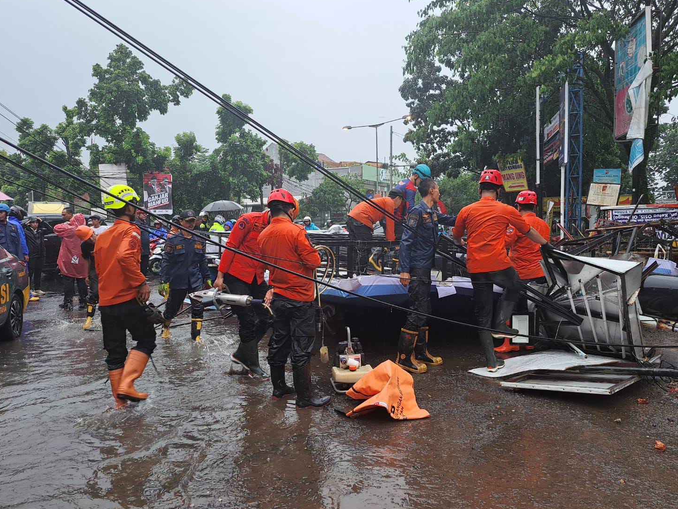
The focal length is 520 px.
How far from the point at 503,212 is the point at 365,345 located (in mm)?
2596

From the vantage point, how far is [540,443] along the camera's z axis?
12.0ft

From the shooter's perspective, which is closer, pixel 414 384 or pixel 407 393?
pixel 407 393

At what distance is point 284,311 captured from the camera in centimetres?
451

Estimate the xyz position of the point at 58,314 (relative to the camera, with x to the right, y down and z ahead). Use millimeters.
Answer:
(-5278, 1120, 9639)

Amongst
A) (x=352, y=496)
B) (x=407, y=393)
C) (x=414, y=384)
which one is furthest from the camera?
(x=414, y=384)

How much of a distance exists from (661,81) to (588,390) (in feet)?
43.0

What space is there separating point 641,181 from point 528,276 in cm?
1216

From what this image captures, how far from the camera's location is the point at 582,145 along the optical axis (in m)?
16.9

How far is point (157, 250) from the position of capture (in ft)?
55.5

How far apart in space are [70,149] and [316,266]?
32.0 m

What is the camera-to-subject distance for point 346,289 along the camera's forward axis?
6.22m

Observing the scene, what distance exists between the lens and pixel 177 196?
112 ft

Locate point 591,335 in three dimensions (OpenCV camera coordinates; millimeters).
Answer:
(2647, 845, 5433)

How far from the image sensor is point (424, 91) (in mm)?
30862

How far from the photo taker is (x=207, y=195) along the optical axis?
115ft

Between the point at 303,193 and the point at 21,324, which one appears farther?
the point at 303,193

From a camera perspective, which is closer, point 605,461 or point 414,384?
point 605,461

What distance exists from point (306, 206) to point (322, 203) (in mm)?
1946

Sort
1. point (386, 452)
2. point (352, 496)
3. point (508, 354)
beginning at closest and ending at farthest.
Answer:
point (352, 496), point (386, 452), point (508, 354)

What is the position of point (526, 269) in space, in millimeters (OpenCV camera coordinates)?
(2290, 180, 6317)

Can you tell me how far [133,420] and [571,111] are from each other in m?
16.2

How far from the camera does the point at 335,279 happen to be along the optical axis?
23.0 ft
